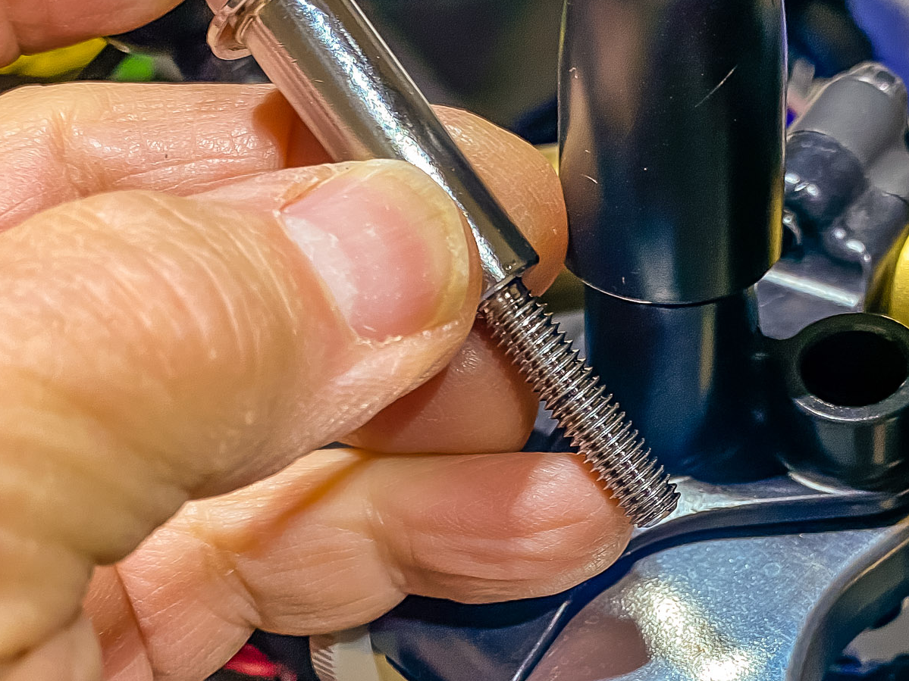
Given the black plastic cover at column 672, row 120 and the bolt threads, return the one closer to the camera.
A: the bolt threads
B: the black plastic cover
B
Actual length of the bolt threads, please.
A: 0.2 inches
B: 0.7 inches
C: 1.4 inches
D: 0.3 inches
C
